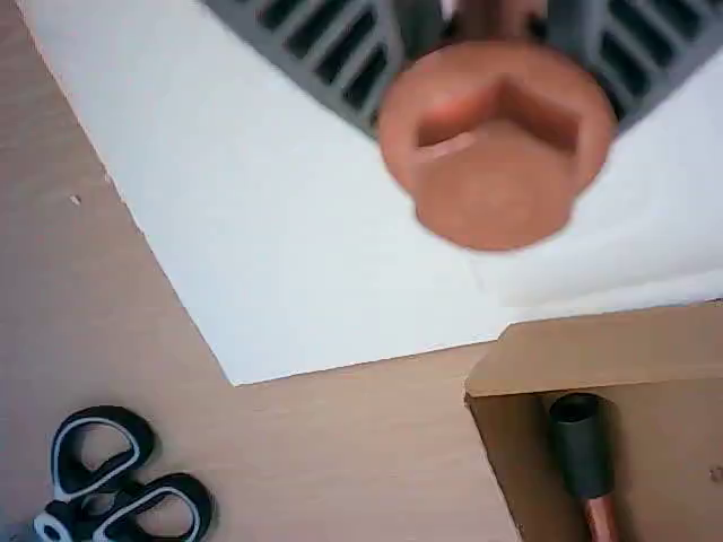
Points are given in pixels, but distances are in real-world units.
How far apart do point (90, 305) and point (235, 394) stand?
88 millimetres

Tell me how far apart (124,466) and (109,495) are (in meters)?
0.02

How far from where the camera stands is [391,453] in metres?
0.26

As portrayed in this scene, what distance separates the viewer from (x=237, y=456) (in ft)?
0.88

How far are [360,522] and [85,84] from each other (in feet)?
0.87

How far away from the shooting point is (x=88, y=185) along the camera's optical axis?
270 mm

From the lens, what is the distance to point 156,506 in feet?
0.82

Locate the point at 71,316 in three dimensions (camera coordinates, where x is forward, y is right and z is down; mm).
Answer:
(263, -141, 27)

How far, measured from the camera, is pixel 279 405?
0.27m

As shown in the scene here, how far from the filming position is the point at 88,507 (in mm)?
245

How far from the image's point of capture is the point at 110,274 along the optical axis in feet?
0.90

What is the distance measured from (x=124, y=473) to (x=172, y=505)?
0.091 feet

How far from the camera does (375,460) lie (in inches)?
10.53

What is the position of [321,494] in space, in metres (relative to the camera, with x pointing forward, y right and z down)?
(0.275, -0.015, 0.122)

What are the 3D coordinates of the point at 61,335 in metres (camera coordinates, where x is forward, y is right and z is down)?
(0.258, -0.144, 0.036)

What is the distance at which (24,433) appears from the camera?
0.782ft
